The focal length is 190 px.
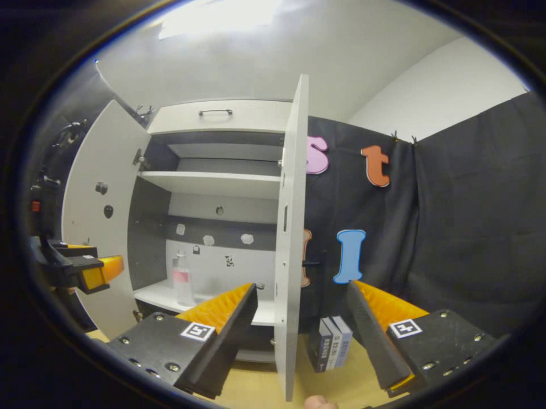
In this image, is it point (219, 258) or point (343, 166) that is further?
point (343, 166)

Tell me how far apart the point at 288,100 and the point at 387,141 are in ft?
2.621

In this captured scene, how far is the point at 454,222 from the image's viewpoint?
541 millimetres

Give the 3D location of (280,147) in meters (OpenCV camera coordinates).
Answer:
(0.024, -0.236, 0.643)

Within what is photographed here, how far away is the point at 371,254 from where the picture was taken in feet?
2.720

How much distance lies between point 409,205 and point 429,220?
0.155 m

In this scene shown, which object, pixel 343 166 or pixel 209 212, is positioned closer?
pixel 209 212

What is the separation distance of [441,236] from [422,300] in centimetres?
40.8

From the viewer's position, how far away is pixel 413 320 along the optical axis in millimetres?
54

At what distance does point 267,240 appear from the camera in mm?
754

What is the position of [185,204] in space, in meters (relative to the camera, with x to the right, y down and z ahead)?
(-0.381, -0.003, 0.730)

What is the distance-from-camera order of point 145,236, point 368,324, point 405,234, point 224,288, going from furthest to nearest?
point 405,234
point 224,288
point 145,236
point 368,324

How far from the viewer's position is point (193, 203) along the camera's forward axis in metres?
0.735

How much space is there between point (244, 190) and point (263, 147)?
0.640 feet

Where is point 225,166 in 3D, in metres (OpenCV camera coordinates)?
(-0.214, -0.191, 0.777)

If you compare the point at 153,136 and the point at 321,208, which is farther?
the point at 321,208

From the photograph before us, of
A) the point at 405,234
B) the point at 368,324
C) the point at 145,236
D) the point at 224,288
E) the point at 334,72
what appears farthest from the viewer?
the point at 334,72

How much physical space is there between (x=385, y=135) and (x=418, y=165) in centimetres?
32.1

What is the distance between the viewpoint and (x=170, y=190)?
692 mm

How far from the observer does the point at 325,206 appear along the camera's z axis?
0.867 meters

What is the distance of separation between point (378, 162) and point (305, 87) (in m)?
0.856

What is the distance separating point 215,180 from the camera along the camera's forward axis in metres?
0.523

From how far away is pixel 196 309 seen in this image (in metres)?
0.098
